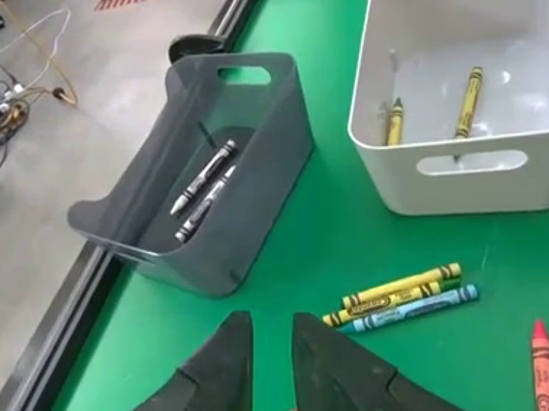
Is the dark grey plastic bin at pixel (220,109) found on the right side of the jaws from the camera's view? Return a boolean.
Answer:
false
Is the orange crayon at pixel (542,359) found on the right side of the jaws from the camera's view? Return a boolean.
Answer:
true
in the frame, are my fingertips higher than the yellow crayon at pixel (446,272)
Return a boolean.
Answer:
false
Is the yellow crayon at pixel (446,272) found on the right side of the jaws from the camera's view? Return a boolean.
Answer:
true
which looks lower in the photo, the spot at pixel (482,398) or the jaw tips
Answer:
the spot at pixel (482,398)
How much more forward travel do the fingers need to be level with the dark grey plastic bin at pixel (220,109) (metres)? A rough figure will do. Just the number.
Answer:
0.38
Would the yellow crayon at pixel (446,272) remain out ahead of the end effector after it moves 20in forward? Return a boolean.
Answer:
false
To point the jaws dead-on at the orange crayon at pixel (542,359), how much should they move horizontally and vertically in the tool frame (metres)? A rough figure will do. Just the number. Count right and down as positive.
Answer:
0.16, 0.09
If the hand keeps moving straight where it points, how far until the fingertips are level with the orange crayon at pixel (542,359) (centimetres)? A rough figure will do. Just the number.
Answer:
12
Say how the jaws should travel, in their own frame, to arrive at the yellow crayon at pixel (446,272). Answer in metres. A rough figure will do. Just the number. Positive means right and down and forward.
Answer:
0.13, 0.06, 0.18
